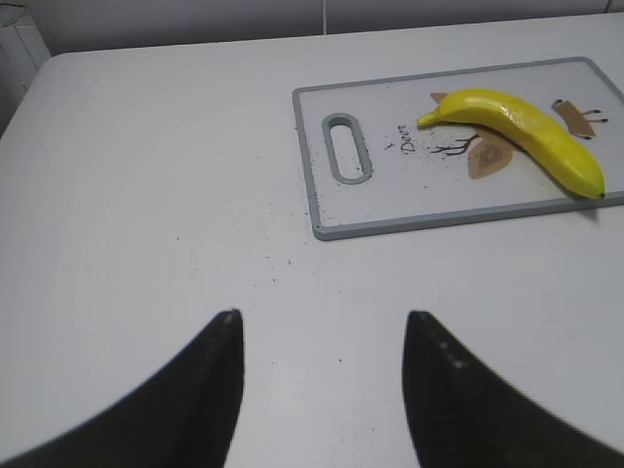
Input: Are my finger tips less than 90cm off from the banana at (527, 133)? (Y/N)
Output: Y
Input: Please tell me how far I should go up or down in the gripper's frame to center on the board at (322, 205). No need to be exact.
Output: down by 7cm
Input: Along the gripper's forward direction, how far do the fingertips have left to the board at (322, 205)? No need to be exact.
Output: approximately 33cm
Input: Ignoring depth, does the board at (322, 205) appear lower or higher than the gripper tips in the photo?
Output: higher
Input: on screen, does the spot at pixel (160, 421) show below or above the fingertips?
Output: below
